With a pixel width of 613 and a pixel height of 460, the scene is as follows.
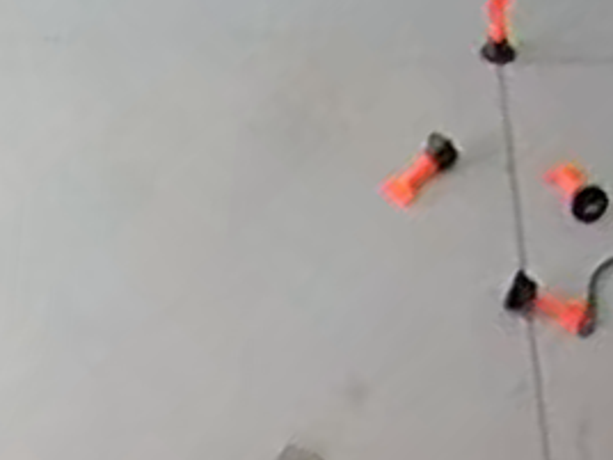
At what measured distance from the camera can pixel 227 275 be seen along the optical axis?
4.598ft

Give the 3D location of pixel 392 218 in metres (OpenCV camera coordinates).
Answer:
(0.075, -0.010, 1.501)

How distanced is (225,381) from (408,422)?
15.1 centimetres

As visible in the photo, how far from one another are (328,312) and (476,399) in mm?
140

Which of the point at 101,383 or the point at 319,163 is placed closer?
the point at 101,383

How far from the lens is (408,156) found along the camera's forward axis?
60.66 inches

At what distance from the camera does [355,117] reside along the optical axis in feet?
5.082

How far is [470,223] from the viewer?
1513 mm

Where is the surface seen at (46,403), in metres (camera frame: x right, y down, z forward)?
(-0.205, 0.139, 1.384)

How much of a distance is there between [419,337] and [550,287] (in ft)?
0.388

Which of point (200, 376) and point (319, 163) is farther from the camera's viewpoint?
point (319, 163)

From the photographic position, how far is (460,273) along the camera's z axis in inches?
57.00

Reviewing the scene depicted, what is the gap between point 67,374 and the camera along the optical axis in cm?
139.2

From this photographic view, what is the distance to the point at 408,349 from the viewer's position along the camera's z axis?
54.87 inches

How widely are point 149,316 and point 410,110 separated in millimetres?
322

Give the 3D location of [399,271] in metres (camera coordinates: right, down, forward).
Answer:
(0.078, 0.034, 1.440)

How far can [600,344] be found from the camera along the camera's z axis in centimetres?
138.5

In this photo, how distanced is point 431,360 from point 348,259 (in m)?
0.112

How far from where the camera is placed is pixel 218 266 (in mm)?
1411

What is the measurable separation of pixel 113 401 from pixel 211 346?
0.293 feet
